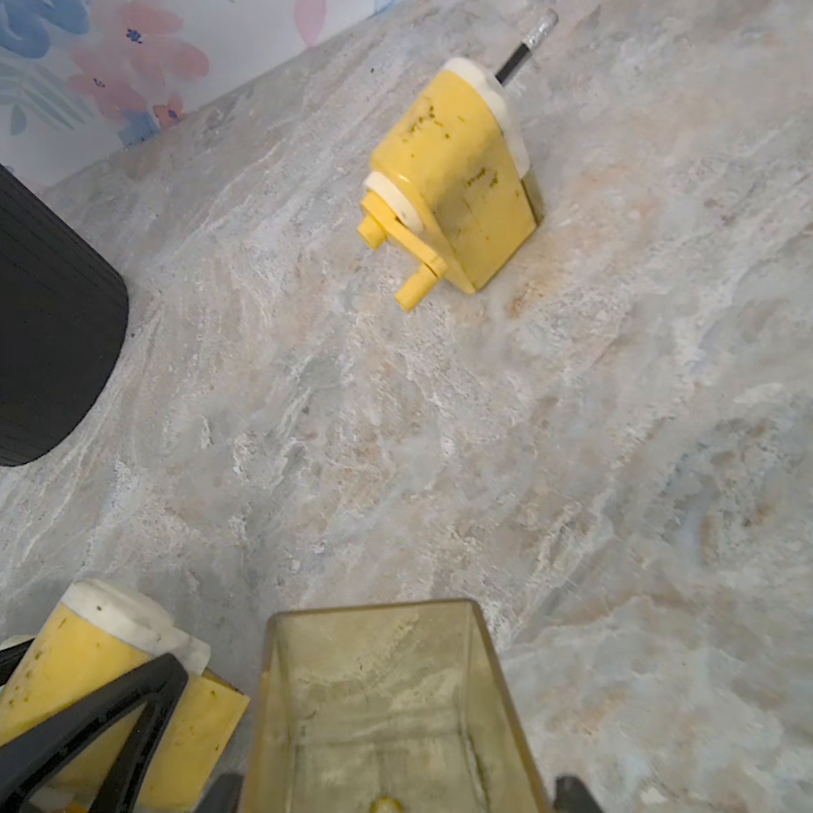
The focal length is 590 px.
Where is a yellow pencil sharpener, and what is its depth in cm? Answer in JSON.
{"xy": [452, 202], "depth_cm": 27.9}
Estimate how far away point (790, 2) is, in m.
0.305
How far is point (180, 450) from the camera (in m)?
0.395
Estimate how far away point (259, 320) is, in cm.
40.6
